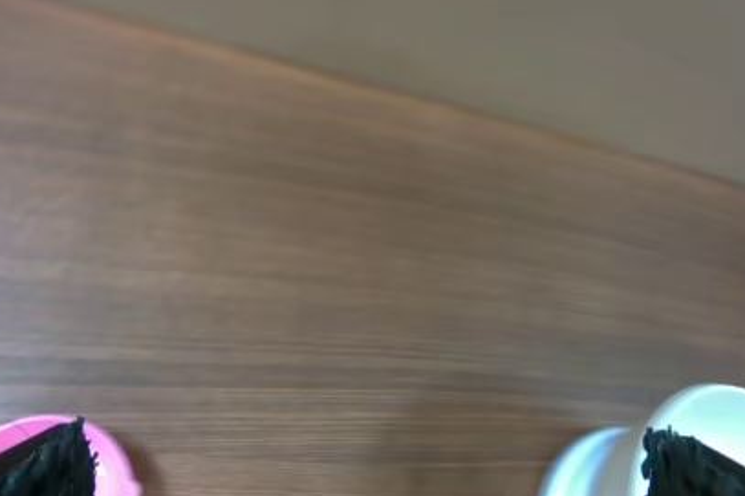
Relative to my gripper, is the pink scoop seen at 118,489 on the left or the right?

left

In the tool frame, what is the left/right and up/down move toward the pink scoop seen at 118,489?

left 0.124 metres, down 0.150 metres

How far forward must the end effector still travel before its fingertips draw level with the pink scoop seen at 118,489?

0.128 metres

